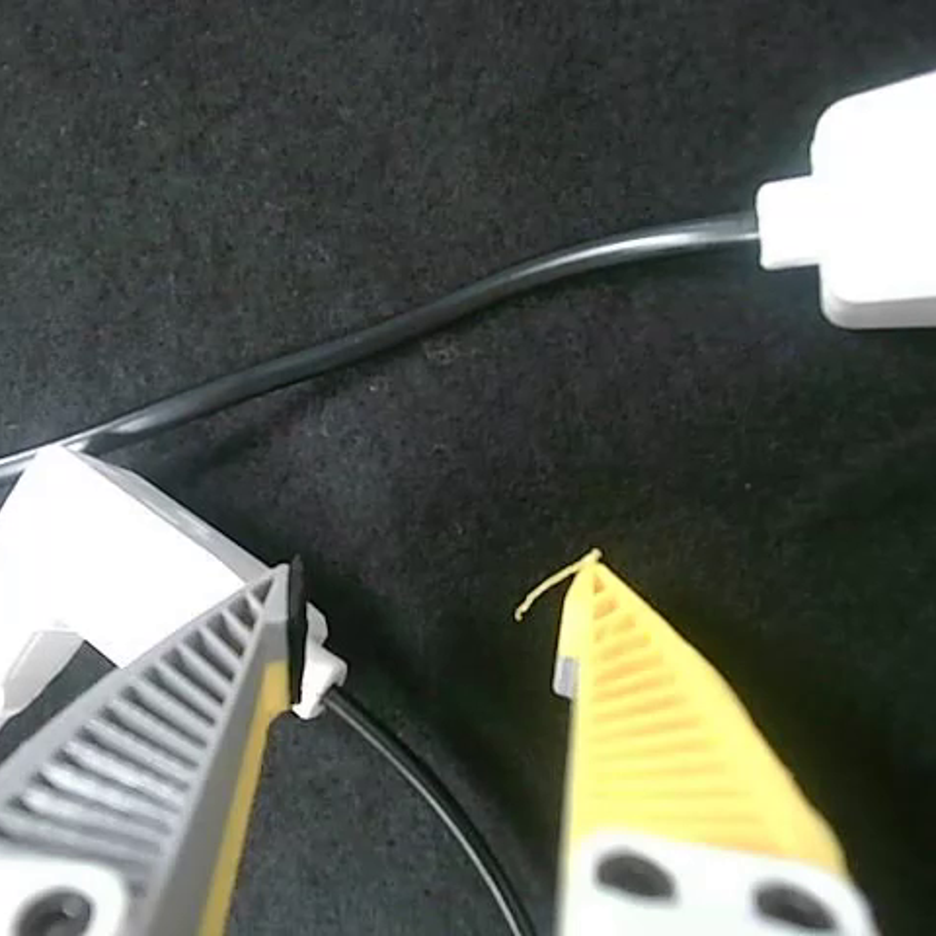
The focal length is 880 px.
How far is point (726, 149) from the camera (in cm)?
13.9
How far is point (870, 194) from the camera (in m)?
0.113
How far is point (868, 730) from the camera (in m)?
0.121
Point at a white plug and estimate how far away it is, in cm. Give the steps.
Pixel: (890, 209)
Opposite edges: (871, 92), (871, 326)
Span in the image = 326 - 92 = 234 px
Physical span ~ 3.0 cm
Distance = focal length * physical span / span in the image = 880 * 3.0 / 234 = 11.3 cm
